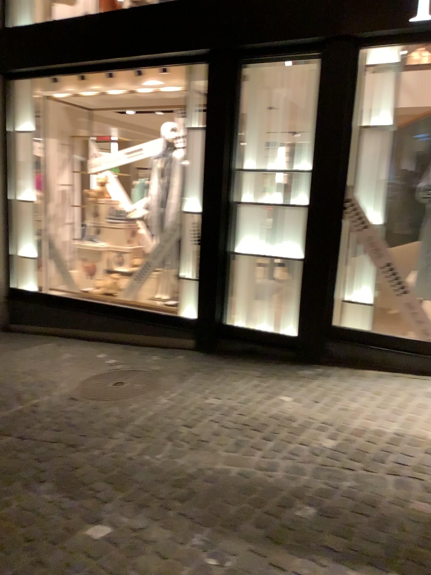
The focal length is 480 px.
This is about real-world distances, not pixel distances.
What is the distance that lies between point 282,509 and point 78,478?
106cm

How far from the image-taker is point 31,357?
15.3 ft

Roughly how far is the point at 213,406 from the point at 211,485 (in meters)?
0.99

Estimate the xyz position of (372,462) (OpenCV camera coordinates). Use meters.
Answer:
(0.85, 0.98, 2.58)

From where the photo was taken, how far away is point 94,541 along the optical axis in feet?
6.48

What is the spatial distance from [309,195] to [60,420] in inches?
102

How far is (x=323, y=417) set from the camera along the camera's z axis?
312cm

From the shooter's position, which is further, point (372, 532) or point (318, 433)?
point (318, 433)

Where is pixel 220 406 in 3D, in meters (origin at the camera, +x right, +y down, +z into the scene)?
(0.04, 0.89, 3.38)

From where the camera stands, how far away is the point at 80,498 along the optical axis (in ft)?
7.50

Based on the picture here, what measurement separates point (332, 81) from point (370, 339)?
2131 millimetres

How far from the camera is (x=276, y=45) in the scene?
386 centimetres

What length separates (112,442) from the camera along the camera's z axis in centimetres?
290

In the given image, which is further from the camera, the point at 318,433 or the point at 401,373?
the point at 401,373

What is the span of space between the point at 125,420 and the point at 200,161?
2.38 m

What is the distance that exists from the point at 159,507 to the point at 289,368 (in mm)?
2069

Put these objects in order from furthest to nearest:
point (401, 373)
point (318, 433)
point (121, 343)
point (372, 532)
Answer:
point (121, 343) > point (401, 373) > point (318, 433) > point (372, 532)

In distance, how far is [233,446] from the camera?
9.23ft

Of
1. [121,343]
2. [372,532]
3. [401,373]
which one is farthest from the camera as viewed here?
[121,343]

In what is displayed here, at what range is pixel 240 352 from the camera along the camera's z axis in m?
4.43

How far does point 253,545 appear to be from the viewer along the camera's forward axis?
1.95m

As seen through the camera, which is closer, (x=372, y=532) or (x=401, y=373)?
(x=372, y=532)

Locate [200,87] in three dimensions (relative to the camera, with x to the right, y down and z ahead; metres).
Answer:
(-0.13, -1.73, 4.29)
